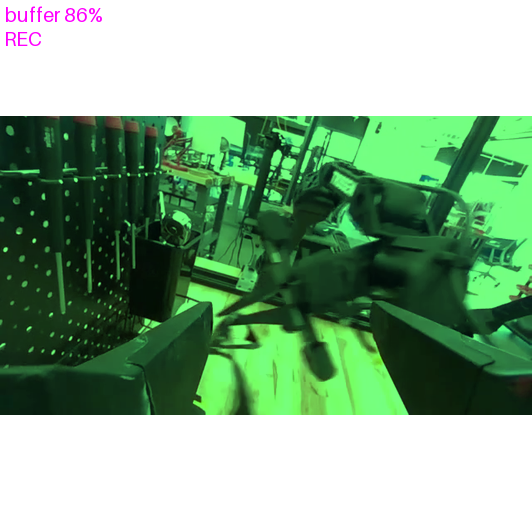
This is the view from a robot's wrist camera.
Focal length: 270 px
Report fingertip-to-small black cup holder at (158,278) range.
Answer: 0.314 metres
